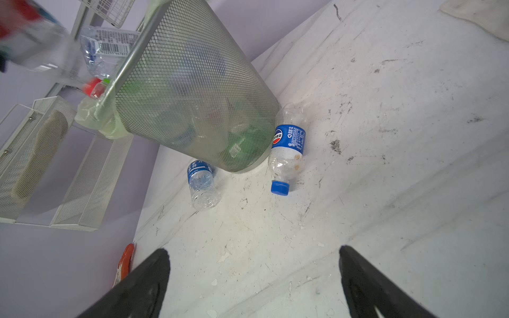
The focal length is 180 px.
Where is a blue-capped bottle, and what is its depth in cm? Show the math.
Position in the image: (285, 157)
Edge pixels: (271, 148), (303, 150)
Apparent size = √((303 - 271)² + (150 - 148)²) = 32 px
Physical size ≈ 5.4 cm
Depth = focal length · physical size / apparent size = 180 · 5.4 / 32 = 30.4 cm
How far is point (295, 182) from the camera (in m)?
0.330
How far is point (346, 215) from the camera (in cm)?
25.8
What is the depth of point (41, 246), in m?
0.525
